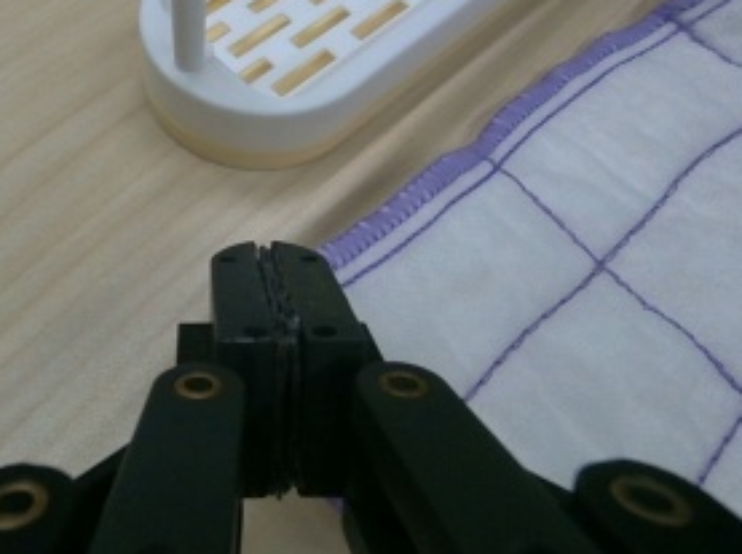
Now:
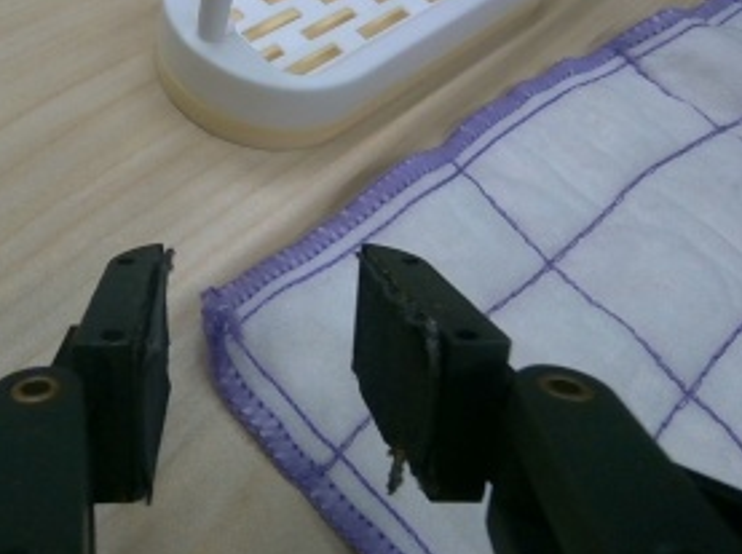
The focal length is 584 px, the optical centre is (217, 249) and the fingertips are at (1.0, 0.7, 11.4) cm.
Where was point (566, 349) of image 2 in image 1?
[621, 360]
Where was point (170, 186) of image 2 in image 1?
[164, 218]
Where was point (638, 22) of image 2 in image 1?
out of view
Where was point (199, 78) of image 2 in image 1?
[181, 108]
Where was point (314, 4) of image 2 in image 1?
[304, 6]
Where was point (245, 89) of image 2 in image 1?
[226, 118]
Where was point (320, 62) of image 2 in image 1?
[311, 72]
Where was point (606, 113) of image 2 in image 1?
[655, 91]
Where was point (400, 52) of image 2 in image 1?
[399, 52]
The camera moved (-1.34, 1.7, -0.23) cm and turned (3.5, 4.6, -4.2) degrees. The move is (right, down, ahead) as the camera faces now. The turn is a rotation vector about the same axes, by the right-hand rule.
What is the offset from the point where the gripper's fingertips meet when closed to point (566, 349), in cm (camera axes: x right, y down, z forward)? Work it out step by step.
Same point in image 1: (621, 360)
Lens distortion: small
Without the rotation = (621, 360) rotated by (-3.5, -4.6, 4.2) degrees = (550, 418)
Parallax in y = 418 − 349 = 69 px
Pixels from centre = 418 − 249 = 169 px
Depth = (focal length × move down − pixels from centre × move ahead) ÷ parallax = (584 × 1.7 − 169 × (-0.23)) ÷ 69 = (992.8 − (-38.87)) ÷ 69 = 1031.67 ÷ 69 = 15.0 cm
Right of the camera = (x − centre x) × depth ÷ focal length = (566 − 217) × 15.0 ÷ 584 = 9.0 cm
Down from the camera = (y − centre y) × depth ÷ focal length = (349 − 249) × 15.0 ÷ 584 = 2.6 cm
Offset = (right, down, depth) − fingertips = (9.0, 2.6, 15.0) − (1.0, 0.7, 11.4) = (8.0, 1.9, 3.6) cm
Is that point where the fingertips would close? no
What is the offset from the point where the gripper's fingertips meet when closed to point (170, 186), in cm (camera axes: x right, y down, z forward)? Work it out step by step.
Same point in image 1: (164, 218)
Lens distortion: small
Without the rotation = (164, 218) rotated by (-3.5, -4.6, 4.2) degrees = (118, 248)
Parallax in y = 248 − 186 = 62 px
Pixels from centre = 248 − 249 = -1 px
Depth = (focal length × move down − pixels from centre × move ahead) ÷ parallax = (584 × 1.7 − (-1) × (-0.23)) ÷ 62 = (992.8 − 0.23) ÷ 62 = 992.57 ÷ 62 = 16.0 cm
Right of the camera = (x − centre x) × depth ÷ focal length = (170 − 217) × 16.0 ÷ 584 = -1.3 cm
Down from the camera = (y − centre y) × depth ÷ focal length = (186 − 249) × 16.0 ÷ 584 = -1.7 cm
Offset = (right, down, depth) − fingertips = (-1.3, -1.7, 16.0) − (1.0, 0.7, 11.4) = (-2.3, -2.4, 4.6) cm
Is that point where the fingertips would close? no
